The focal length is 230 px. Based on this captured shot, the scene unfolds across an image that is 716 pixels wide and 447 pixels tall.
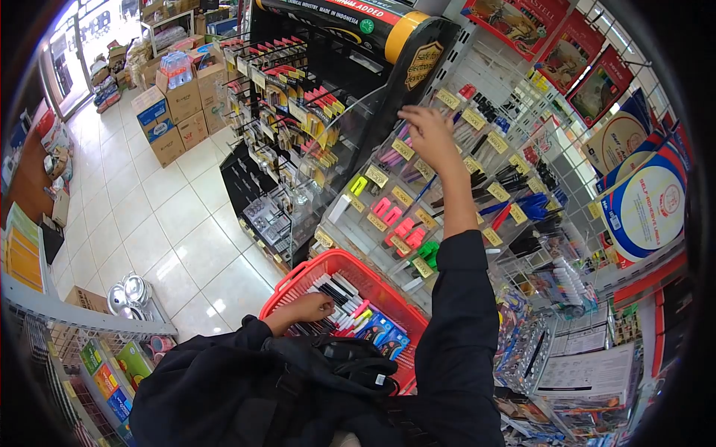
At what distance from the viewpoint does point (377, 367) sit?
13.97 inches

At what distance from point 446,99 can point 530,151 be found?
0.235m

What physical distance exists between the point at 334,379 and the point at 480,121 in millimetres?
570

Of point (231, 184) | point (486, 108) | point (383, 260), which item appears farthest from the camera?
point (231, 184)

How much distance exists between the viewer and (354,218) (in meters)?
0.603

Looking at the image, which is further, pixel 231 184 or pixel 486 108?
pixel 231 184

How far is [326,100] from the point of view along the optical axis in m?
0.406

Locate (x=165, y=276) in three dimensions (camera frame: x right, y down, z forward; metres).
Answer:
(-1.289, 0.365, 1.195)

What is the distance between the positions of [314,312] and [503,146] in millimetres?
579

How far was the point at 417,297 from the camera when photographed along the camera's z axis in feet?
1.956

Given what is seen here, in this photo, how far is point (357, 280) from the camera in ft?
2.163

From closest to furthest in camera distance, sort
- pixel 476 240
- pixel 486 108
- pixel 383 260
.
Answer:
pixel 476 240
pixel 486 108
pixel 383 260

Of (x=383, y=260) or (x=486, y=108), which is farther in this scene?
(x=383, y=260)

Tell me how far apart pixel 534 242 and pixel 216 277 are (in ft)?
5.213

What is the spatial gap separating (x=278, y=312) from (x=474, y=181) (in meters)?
0.522

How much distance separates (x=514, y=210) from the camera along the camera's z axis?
41.9 centimetres

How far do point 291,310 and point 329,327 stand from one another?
0.526 feet

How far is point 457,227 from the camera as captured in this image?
33.3 cm

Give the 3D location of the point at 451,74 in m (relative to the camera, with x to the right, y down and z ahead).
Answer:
(0.242, -0.361, 0.430)

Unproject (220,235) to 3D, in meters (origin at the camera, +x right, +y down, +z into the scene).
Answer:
(-0.887, 0.078, 1.398)

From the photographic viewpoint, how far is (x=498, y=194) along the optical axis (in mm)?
426

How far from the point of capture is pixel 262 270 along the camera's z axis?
1393 millimetres
